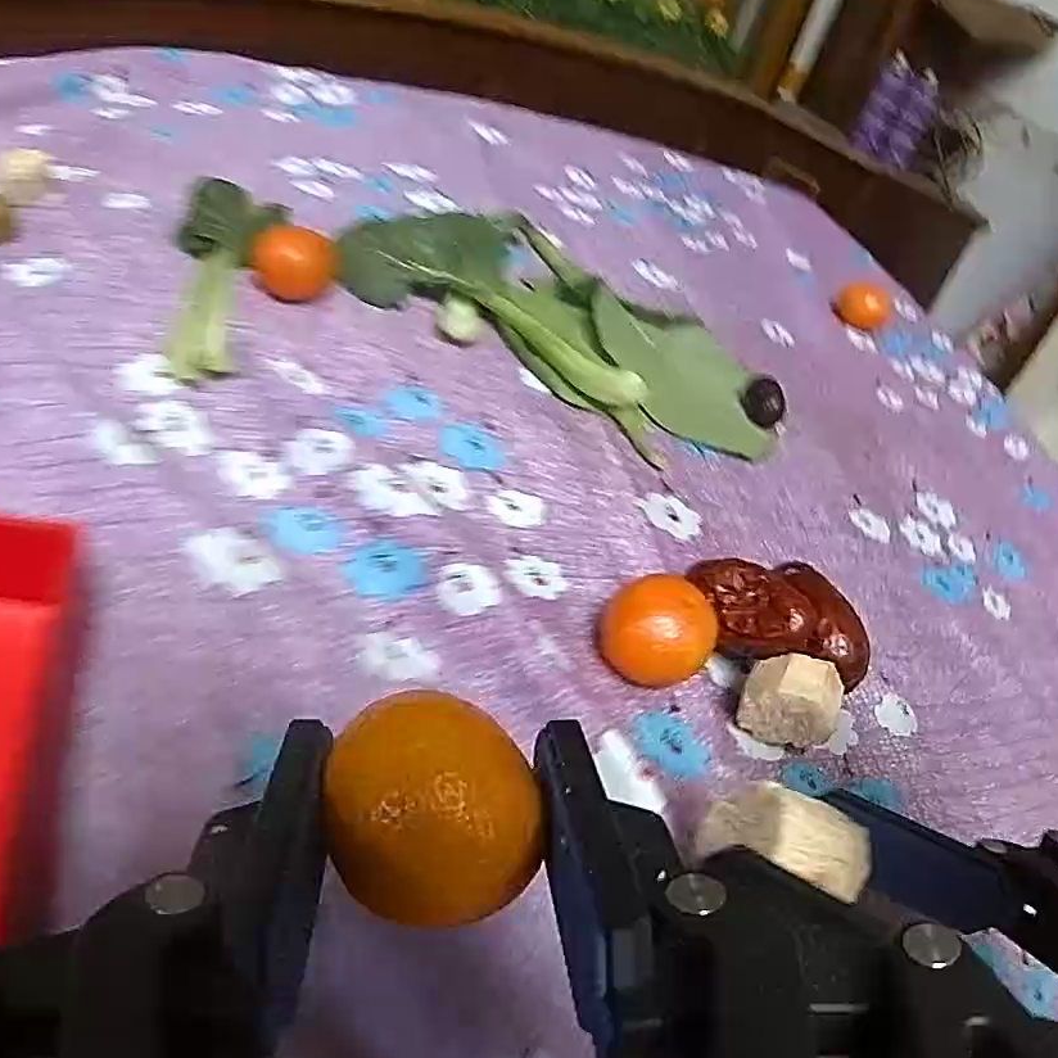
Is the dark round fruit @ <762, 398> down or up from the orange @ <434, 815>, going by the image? Up.
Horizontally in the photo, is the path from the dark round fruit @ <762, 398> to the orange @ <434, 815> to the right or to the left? Left.
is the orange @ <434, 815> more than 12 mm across Yes.
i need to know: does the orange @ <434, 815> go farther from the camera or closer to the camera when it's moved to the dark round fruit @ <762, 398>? Farther.
